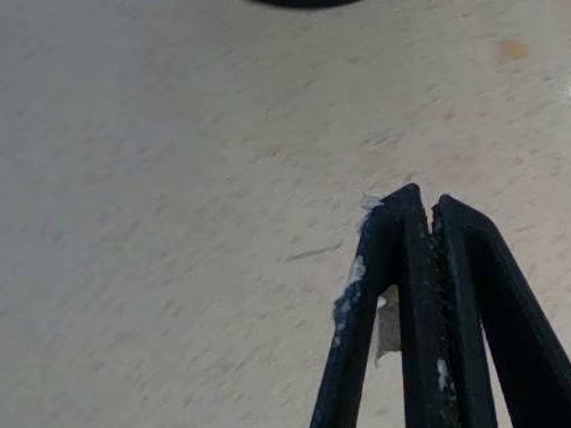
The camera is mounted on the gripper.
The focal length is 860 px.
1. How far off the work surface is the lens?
328 millimetres
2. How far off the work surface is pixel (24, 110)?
0 millimetres
